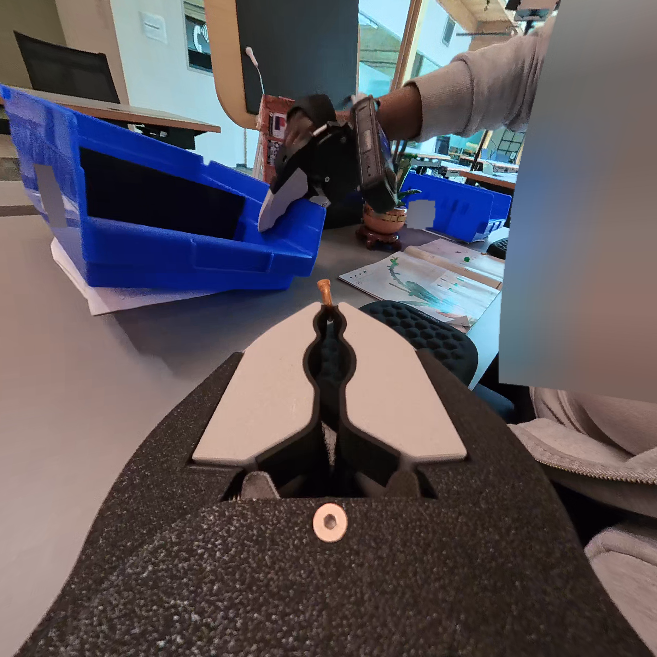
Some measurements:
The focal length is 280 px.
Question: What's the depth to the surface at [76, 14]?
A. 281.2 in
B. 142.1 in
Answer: B

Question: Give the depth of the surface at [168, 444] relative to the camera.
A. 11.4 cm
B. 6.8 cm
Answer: B

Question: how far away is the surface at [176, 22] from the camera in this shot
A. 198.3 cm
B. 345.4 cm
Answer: B

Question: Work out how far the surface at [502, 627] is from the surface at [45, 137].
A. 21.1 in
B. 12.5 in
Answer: B

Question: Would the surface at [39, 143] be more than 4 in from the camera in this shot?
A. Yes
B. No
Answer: A

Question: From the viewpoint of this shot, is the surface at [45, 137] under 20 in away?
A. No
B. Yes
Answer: B

